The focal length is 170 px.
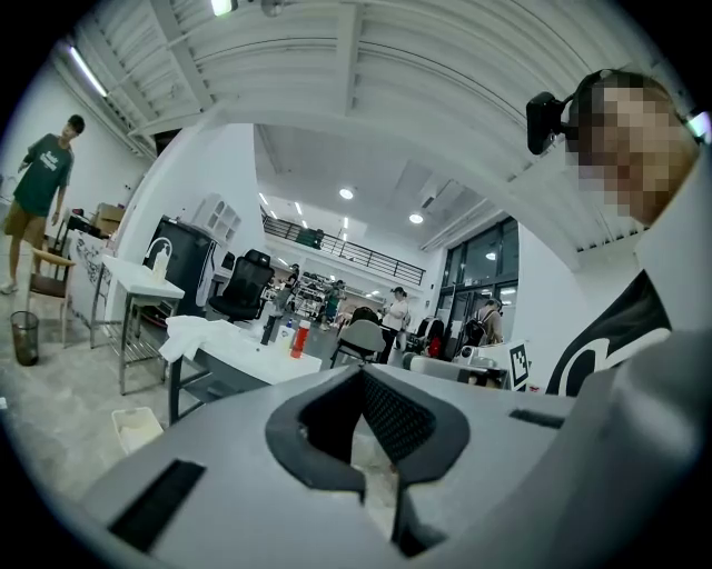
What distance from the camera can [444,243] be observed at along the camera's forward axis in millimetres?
6186

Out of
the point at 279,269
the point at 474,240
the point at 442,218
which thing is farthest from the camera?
the point at 279,269

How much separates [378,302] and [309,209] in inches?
196.12

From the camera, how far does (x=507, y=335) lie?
294.7 cm

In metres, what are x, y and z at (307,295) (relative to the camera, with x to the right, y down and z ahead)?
(-1.924, 0.513, 6.251)

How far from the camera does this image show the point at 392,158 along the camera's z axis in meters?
4.566

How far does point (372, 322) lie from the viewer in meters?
1.593

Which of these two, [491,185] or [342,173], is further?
[342,173]

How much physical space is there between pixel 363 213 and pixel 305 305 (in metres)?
4.472

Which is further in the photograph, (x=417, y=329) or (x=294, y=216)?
(x=294, y=216)

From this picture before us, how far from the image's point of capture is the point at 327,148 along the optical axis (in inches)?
186.72

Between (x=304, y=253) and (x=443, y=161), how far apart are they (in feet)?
20.089

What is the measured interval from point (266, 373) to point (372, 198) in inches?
268.62

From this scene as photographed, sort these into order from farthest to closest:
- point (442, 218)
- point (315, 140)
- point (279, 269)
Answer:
point (279, 269), point (442, 218), point (315, 140)

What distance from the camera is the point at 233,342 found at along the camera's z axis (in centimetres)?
72.8

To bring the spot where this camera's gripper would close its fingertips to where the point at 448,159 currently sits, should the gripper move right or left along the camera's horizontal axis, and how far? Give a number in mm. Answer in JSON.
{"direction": "right", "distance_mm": 822}

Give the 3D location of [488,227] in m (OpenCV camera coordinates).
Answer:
(4.139, -1.727, 4.415)

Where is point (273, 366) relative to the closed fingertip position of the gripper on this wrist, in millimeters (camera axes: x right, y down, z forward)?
(-417, 355, 600)

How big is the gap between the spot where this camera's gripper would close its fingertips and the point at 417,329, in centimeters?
655.0

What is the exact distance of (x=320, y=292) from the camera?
6.339 m

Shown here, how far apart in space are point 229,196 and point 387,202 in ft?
17.511

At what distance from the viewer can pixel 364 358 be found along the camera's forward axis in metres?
1.683

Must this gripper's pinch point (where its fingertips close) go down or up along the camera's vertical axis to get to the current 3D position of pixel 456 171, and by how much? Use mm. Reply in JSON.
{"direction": "up", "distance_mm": 1122}

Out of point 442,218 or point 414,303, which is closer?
point 442,218

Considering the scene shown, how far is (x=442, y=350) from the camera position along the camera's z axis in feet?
15.413

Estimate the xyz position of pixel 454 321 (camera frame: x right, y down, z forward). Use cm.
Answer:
(301.9, 126.3, 479.4)

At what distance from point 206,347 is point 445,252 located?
7264mm
